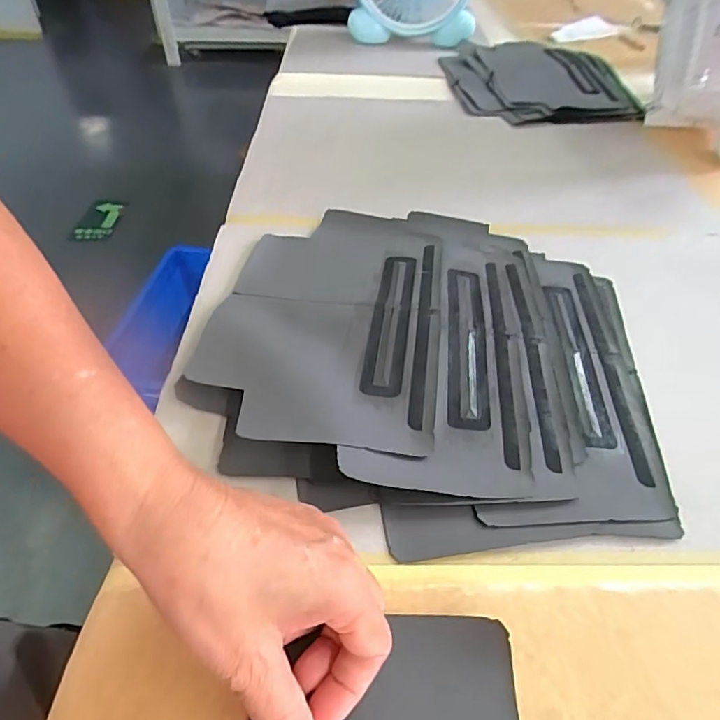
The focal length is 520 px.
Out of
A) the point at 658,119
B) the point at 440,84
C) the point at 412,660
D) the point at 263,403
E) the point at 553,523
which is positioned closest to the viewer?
the point at 412,660

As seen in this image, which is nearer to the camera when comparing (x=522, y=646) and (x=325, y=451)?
(x=522, y=646)

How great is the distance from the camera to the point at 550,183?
24.14 inches

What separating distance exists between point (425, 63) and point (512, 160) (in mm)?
325

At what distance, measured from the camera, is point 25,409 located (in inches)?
7.52

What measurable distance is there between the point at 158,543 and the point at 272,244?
0.363 meters

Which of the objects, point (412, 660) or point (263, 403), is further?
point (263, 403)

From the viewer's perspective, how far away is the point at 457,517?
1.014 ft

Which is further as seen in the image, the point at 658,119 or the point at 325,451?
the point at 658,119

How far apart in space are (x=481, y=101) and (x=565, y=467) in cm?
62.3

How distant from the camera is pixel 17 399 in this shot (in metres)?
0.191

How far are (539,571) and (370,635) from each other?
4.47 inches

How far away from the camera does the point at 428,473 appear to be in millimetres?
317

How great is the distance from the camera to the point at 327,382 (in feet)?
1.178

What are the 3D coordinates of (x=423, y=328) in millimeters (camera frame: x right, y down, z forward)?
(49, -25, 404)

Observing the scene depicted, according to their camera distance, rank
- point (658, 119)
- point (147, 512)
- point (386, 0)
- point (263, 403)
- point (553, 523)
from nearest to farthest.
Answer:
point (147, 512), point (553, 523), point (263, 403), point (658, 119), point (386, 0)

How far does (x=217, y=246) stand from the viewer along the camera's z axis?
49.7 centimetres

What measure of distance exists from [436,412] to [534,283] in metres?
0.179

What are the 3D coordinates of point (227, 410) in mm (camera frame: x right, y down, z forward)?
(-89, 34, 351)

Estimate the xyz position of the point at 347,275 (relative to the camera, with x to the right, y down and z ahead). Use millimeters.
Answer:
(-10, -72, 449)

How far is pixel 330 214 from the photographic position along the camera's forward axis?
0.526 meters

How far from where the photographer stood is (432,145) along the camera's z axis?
0.691m

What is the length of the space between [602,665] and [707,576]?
0.084 m
